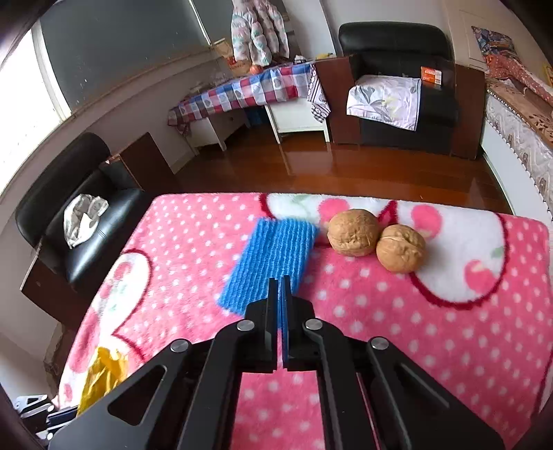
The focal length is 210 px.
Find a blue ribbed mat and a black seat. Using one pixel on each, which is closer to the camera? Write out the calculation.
Blue ribbed mat: pixel (272, 262), depth ≈ 16.0 cm
Black seat: pixel (109, 221), depth ≈ 70.6 cm
Compare the depths: 16.0 < 70.6
Closer to the camera: blue ribbed mat
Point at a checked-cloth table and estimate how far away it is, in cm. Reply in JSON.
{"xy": [248, 93], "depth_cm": 114.4}
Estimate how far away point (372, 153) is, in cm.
106.5
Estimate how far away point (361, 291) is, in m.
0.137
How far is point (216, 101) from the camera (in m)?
1.274
